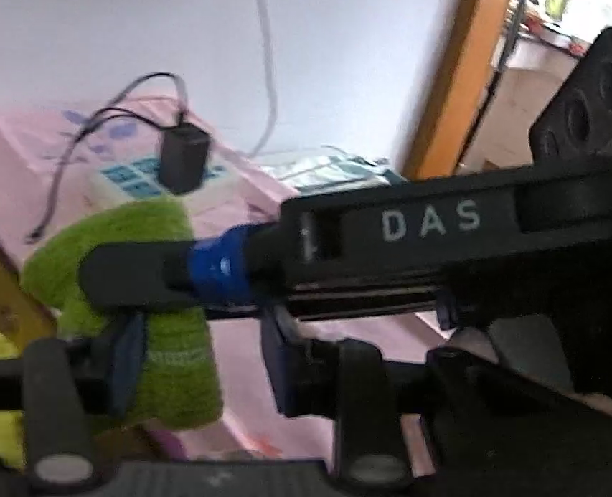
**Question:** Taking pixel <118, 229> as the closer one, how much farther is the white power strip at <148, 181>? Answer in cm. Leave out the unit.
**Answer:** 39.0

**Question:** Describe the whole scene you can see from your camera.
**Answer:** Black gripper parts, one marked with the letters DAS, fill much of the foreground, with a fuzzy green cloth beside them. Behind is a pink-covered surface with a white power strip that has a black adapter and cable on it. A pale wall and an orange-brown wooden frame are in the background.

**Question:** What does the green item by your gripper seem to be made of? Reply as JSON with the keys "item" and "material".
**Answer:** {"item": "green cloth", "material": "soft, fuzzy fabric"}

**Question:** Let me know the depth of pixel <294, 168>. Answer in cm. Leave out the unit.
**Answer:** 104.0

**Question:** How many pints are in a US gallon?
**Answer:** Eight pints

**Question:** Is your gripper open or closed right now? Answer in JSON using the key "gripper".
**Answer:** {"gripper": "open"}

